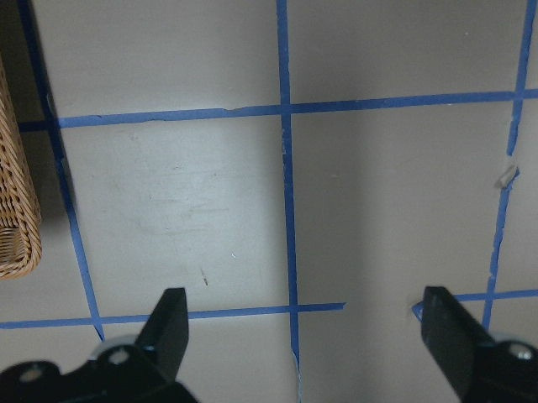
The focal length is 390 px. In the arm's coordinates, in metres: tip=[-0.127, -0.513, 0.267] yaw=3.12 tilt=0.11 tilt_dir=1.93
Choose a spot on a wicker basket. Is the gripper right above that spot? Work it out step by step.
Wicker basket: at (19, 206)
Spot straight below the gripper: (281, 160)
Error right in the picture ≈ -0.240 m
Error up in the picture ≈ -0.021 m
Picture right, in the arm's axes = (cos(yaw), sin(yaw)) = (cos(3.12), sin(3.12)) = (-1.000, 0.022)
Picture up, in the arm's axes = (-sin(yaw), cos(yaw)) = (-0.022, -1.000)
Move = error right * picture right + error up * picture up = -0.240 * (-1.000, 0.022) + (-0.021) * (-0.022, -1.000) = (0.240, 0.016) m
New position = tip + move = (-0.127, -0.513) + (0.240, 0.016) = (0.113, -0.497) m
Distance to move = sqrt(0.240^2 + 0.016^2) = 0.241 m
Lined up (within 0.02 m)? 0.241 >= 0.02, so no
